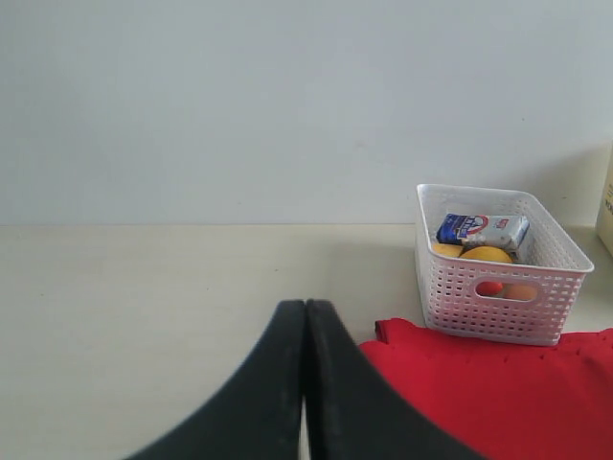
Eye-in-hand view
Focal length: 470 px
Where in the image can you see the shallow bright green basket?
There isn't a shallow bright green basket in this view.
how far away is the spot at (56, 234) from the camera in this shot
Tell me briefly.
Roughly 66.6 cm.
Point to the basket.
(497, 264)
